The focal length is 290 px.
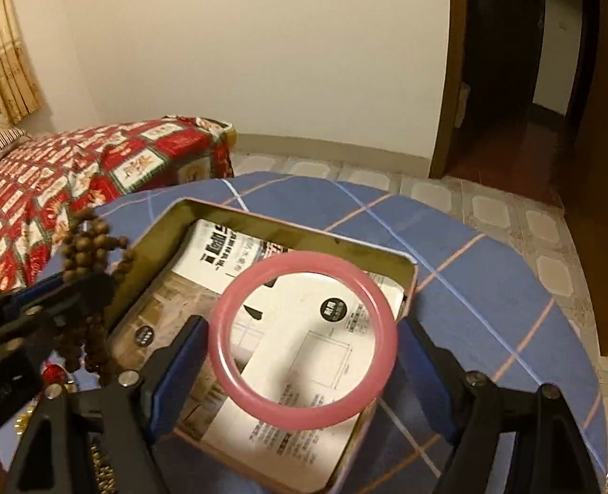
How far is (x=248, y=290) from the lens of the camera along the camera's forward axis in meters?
0.124

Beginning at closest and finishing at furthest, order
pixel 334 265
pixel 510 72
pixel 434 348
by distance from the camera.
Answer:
pixel 434 348
pixel 334 265
pixel 510 72

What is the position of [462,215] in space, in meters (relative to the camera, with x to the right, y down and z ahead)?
(0.671, -0.131, 1.086)

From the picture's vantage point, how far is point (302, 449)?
136 millimetres

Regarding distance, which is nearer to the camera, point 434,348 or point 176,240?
point 434,348

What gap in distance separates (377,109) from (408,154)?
255 millimetres

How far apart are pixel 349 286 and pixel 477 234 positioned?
164mm

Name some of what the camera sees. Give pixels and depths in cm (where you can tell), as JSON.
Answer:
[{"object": "desk", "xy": [487, 300], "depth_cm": 18.0}, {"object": "tin tray", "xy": [157, 229], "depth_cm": 21.3}, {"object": "pink bangle", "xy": [303, 413]}]

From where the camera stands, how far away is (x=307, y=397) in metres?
0.158

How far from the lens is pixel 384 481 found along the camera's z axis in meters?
0.118

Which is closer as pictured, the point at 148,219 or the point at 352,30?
the point at 148,219

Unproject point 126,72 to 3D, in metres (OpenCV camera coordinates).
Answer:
(-1.108, -1.091, 1.317)

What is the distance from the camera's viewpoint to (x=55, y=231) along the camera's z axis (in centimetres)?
29.0

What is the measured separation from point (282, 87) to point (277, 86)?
1.11 inches

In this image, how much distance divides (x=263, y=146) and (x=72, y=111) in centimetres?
161.3

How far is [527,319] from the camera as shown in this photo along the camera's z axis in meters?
0.161

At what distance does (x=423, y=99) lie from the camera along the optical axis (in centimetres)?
100.8

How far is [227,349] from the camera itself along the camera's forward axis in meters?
0.108
